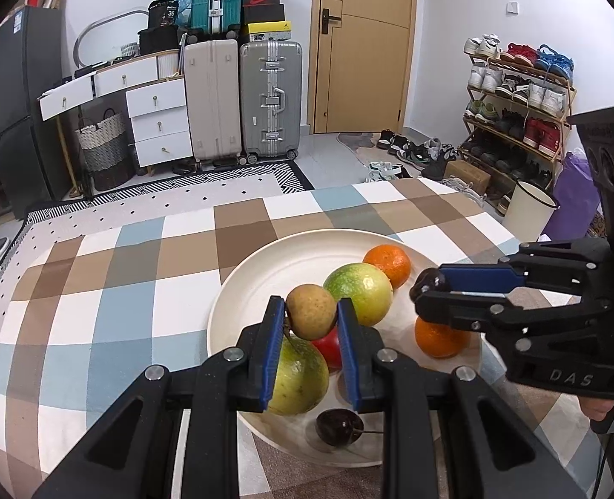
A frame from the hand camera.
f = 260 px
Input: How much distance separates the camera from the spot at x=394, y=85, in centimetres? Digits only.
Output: 202
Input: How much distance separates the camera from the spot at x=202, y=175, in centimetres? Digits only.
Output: 140
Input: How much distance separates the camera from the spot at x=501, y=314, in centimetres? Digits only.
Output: 10
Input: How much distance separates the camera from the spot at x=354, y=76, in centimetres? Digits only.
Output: 186
